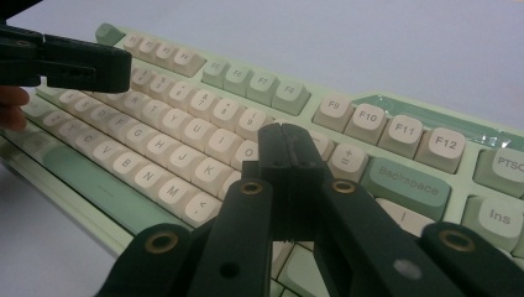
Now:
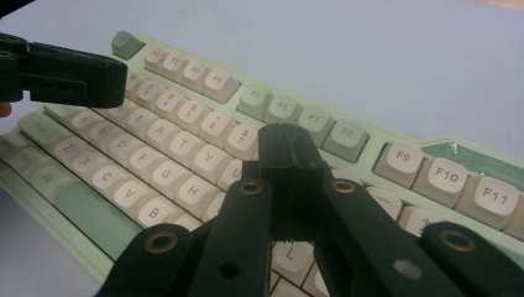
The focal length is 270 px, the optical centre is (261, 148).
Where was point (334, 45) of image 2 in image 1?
[296, 30]
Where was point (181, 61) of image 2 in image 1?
[154, 44]
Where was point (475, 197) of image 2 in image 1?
[389, 131]
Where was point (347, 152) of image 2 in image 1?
[290, 106]
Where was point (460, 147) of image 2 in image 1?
[386, 98]
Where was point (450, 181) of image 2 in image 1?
[370, 121]
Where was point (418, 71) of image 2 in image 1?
[369, 47]
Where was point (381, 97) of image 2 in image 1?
[335, 70]
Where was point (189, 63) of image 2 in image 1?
[161, 45]
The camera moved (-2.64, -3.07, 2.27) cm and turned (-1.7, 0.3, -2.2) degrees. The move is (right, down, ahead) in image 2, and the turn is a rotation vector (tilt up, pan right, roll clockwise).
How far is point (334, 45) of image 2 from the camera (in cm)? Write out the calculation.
In image 1: (296, 30)
Lens distortion: small
With the camera's turn undone = (296, 30) rotated by (1.7, -0.3, 2.2) degrees = (300, 22)
Parallax in x = 300 − 334 = -34 px
Pixels from centre = 300 − 261 = 39 px
Depth = (focal length × move right − pixels from centre × move ahead) ÷ parallax = (270 × (-2.64) − 39 × 2.27) ÷ (-34) = (-712.8 − 88.53) ÷ (-34) = -801.33 ÷ (-34) = 23.6 cm
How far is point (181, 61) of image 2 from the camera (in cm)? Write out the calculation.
In image 1: (154, 44)
Lens distortion: small
With the camera's turn undone = (154, 44) rotated by (1.7, -0.3, 2.2) degrees = (155, 30)
Parallax in y = 30 − 61 = -31 px
Pixels from centre = 30 − 148 = -118 px
Depth = (focal length × move down − pixels from centre × move ahead) ÷ parallax = (270 × (-3.07) − (-118) × 2.27) ÷ (-31) = (-828.9 − (-267.86)) ÷ (-31) = -561.04 ÷ (-31) = 18.1 cm
